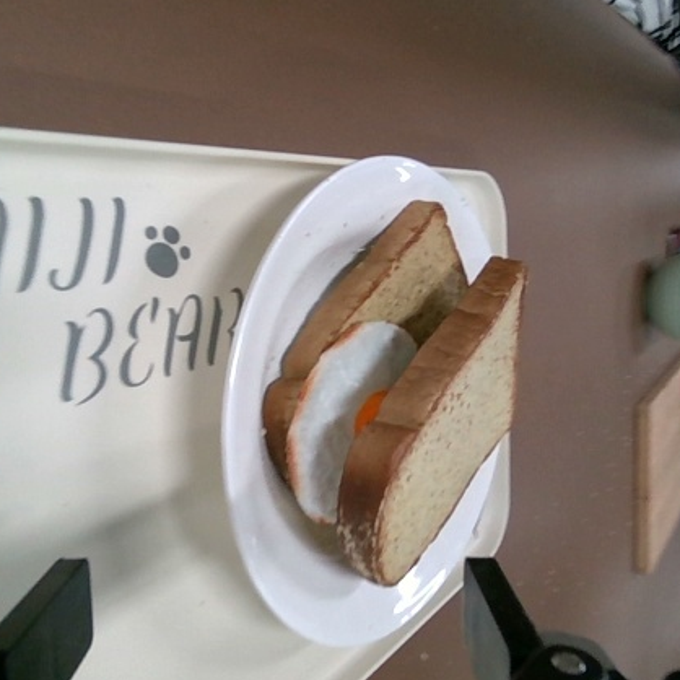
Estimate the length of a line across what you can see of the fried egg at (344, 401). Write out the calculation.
True span ≈ 8.8 cm
Edges: (298, 500), (382, 320)
Apparent span = √((382 - 298)² + (500 - 320)²) = 199 px
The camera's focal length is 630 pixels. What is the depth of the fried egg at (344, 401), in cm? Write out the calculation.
Distance from the camera = focal length · true span / apparent span = 630 · 8.8 / 199 = 27.9 cm
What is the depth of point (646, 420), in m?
0.791
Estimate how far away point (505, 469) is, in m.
0.469
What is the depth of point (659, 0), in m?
0.793
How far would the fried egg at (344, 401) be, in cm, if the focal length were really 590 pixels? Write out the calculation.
Distance from the camera = focal length · true span / apparent span = 590 · 8.8 / 199 = 26.1 cm
